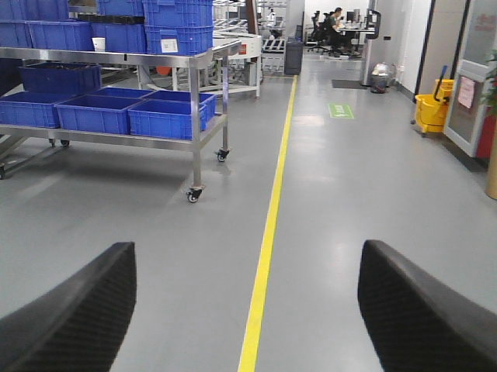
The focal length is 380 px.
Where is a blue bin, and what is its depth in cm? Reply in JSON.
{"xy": [101, 114], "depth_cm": 235.8}
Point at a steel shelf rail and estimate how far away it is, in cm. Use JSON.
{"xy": [18, 133], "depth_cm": 248.4}
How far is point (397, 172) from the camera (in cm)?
298.9
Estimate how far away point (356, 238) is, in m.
2.11
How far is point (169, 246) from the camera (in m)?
1.98
